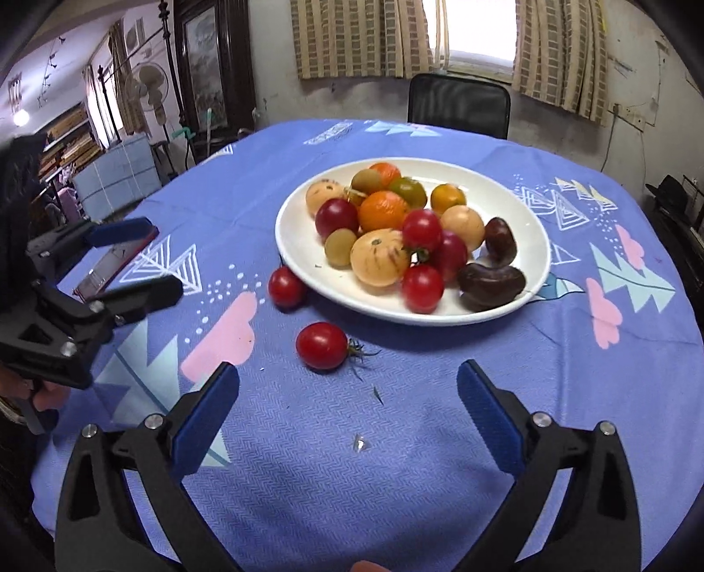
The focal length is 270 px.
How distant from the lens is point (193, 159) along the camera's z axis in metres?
1.595

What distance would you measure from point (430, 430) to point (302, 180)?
34.6 centimetres

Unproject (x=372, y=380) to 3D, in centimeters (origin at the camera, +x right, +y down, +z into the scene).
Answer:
(1.5, 5.9, 16.3)

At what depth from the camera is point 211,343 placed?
18.8 centimetres

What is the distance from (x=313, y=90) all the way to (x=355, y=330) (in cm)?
153.7

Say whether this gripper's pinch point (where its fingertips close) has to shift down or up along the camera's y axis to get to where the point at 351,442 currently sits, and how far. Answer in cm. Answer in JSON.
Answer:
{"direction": "down", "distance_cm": 5.2}

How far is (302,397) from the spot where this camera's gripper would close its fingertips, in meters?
0.052

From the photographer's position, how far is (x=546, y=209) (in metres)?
0.281

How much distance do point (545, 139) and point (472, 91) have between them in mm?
473

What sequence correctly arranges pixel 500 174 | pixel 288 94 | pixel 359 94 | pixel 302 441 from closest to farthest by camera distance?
pixel 302 441
pixel 500 174
pixel 359 94
pixel 288 94

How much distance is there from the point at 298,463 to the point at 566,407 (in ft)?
0.562

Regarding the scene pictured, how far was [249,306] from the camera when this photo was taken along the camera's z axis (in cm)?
21.2

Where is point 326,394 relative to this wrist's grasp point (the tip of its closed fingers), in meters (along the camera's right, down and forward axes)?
(-0.015, 0.029, 0.028)

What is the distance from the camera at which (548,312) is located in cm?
17.9

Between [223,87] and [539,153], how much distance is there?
1.614 m

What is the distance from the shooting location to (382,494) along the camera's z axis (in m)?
0.113

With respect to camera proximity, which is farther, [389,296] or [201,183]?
[201,183]

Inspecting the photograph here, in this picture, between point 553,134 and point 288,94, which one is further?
point 288,94

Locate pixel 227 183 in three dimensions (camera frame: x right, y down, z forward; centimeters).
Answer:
(-19.6, -16.9, 38.3)

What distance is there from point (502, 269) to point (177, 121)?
227.0 cm

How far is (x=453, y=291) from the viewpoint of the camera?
19.8 cm

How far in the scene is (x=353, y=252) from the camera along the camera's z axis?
197 mm

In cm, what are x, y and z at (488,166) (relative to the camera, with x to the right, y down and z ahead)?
(23.3, -20.2, 37.5)

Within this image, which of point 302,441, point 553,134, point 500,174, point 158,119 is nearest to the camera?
point 302,441

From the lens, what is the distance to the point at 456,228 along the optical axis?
0.204m

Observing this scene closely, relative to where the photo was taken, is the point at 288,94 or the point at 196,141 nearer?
the point at 288,94

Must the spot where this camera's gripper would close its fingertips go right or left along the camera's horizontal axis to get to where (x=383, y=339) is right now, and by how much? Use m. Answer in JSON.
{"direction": "right", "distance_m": 0.023}
